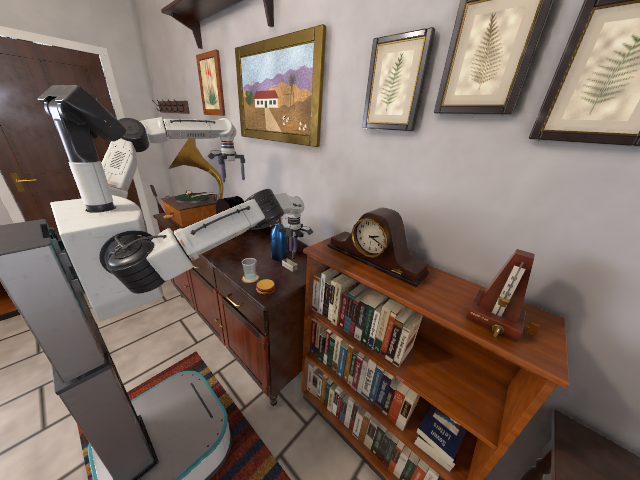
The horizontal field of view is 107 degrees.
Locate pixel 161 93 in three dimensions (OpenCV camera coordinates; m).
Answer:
(-1.569, -1.450, 2.349)

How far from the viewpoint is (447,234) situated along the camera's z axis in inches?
36.14

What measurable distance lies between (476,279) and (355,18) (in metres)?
1.105

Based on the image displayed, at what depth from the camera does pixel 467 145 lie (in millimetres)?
795

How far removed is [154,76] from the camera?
234.7 centimetres

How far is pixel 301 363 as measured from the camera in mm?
1517

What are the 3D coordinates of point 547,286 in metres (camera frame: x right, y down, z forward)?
(0.727, 0.149, 0.759)

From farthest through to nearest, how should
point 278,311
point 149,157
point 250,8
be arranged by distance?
point 149,157
point 250,8
point 278,311

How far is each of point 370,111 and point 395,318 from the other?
821 mm

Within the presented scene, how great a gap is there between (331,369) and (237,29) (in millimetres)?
1995

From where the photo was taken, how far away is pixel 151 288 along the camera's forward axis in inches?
23.49

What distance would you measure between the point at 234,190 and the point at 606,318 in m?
2.060

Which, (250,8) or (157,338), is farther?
(157,338)

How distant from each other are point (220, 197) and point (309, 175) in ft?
3.120

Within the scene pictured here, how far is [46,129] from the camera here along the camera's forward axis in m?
2.058

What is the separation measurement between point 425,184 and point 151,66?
114.38 inches

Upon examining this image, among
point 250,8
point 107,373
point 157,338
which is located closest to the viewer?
point 107,373

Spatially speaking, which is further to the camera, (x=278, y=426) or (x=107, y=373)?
(x=278, y=426)

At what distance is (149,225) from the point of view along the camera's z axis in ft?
9.412

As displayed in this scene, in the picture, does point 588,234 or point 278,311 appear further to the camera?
point 278,311

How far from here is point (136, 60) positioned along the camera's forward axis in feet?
7.602

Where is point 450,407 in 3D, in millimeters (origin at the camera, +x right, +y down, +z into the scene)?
(456, 585, 829)

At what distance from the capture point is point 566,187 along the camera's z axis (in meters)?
0.669
